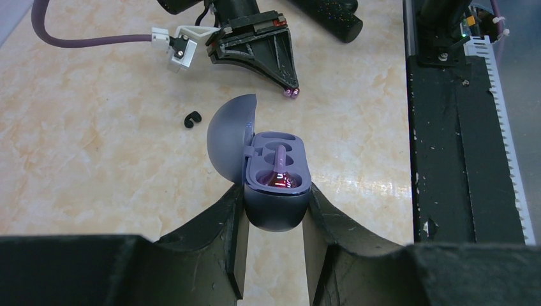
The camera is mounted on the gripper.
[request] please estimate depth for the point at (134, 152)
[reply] I'd say 39.1 centimetres.
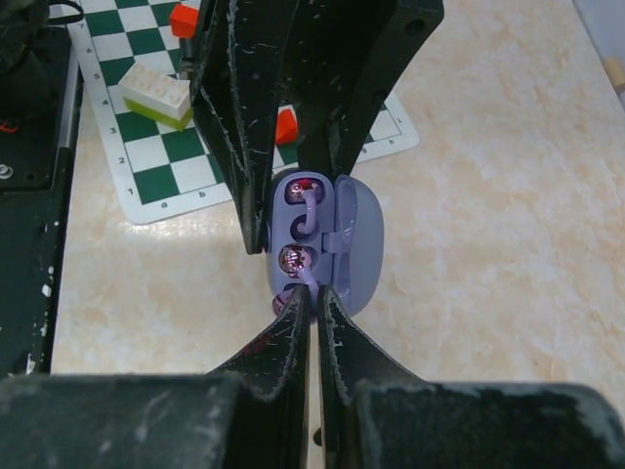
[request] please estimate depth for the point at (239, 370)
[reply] I'd say 7.6 centimetres.
